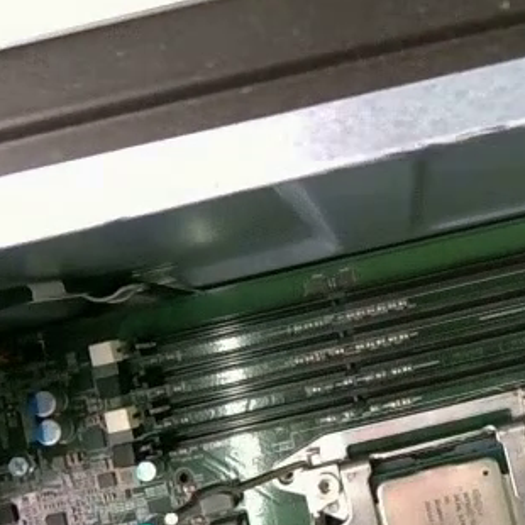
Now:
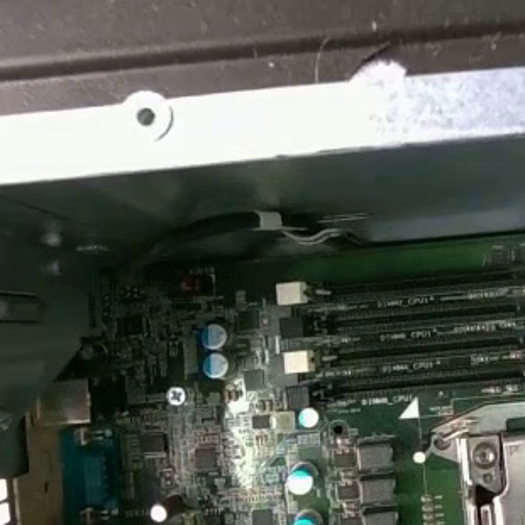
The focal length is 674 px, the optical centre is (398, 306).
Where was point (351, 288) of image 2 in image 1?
[176, 337]
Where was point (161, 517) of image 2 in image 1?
out of view
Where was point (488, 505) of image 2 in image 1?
out of view
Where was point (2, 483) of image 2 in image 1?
out of view
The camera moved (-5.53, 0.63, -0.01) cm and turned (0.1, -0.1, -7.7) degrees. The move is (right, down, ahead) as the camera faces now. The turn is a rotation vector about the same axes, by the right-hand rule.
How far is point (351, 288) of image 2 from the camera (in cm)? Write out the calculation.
In image 1: (176, 337)
Lens distortion: small
With the camera's turn undone = (176, 337) rotated by (-0.1, 0.1, 7.7) degrees = (175, 308)
Parallax in x = 175 − 351 = -176 px
Pixels from centre = 175 − 398 = -223 px
Depth = (focal length × move right − pixels from centre × move ahead) / parallax = (674 × (-5.53) − (-223) × (-0.01)) / (-176) = (-3727.22 − 2.23) / (-176) = -3729.45 / (-176) = 21.2 cm
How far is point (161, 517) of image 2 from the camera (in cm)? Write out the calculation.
In image 1: out of view, so can't triangulate
Depth ≈ 20.0 cm
